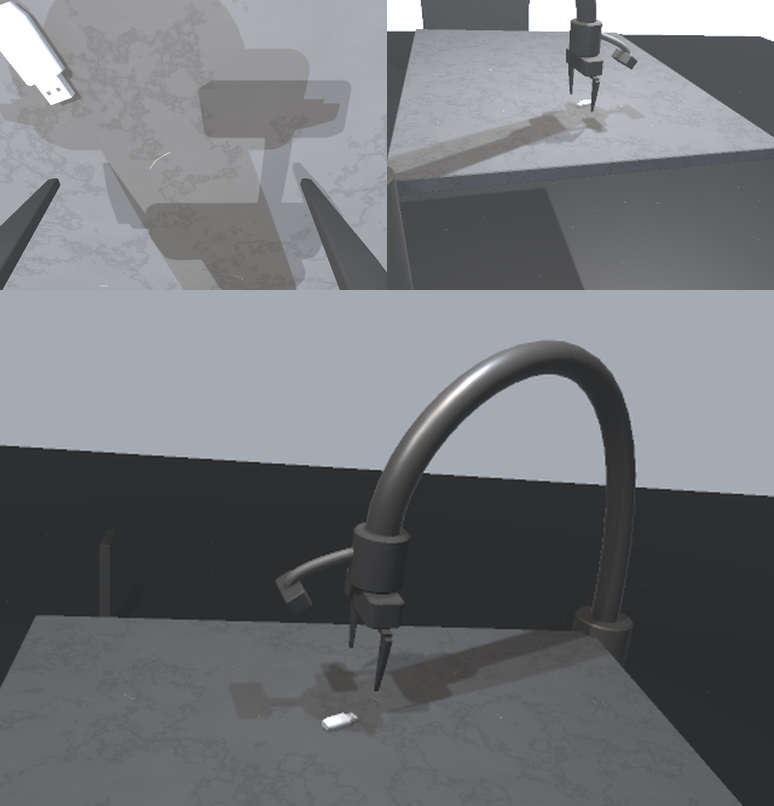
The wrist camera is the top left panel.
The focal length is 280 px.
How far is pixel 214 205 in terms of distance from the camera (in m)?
0.186

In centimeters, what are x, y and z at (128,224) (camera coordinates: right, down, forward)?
(-4.6, 5.6, 20.0)

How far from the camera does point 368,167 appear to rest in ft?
0.537

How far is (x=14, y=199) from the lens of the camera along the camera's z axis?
187 millimetres

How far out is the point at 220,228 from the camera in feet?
0.658

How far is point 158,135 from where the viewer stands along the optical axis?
0.154 m

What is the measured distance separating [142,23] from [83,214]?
5.35 inches

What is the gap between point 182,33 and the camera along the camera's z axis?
121mm

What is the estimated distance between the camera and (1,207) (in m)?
0.192

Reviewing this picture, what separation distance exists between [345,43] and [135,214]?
0.160m

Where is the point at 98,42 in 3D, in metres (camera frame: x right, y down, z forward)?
(-0.042, -0.046, 0.125)

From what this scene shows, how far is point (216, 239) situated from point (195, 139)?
9.3 centimetres

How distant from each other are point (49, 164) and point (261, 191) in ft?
0.427

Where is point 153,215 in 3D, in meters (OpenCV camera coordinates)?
(-0.028, 0.049, 0.194)

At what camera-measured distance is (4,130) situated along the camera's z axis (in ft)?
0.506

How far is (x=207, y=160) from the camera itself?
0.164 metres

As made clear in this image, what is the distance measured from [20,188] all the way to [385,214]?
0.798 feet
